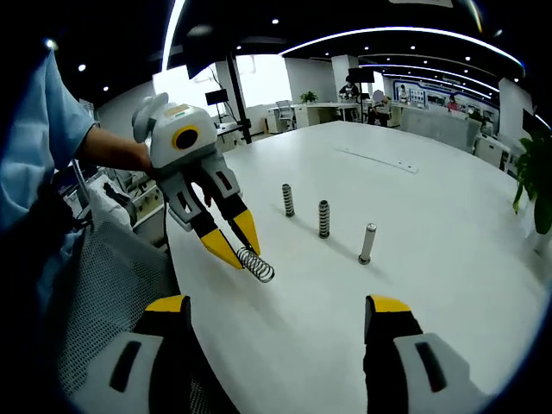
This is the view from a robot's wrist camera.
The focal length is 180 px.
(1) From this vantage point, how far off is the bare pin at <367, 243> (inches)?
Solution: Roughly 7.6 inches.
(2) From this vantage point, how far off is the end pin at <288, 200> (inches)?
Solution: Roughly 11.9 inches.
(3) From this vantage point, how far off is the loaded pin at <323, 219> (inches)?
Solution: Roughly 9.7 inches.
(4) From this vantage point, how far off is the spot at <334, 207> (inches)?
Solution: Roughly 12.6 inches.
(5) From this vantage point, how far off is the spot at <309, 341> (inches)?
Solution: Roughly 5.8 inches.
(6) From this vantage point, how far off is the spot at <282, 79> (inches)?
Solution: Roughly 162.5 inches.
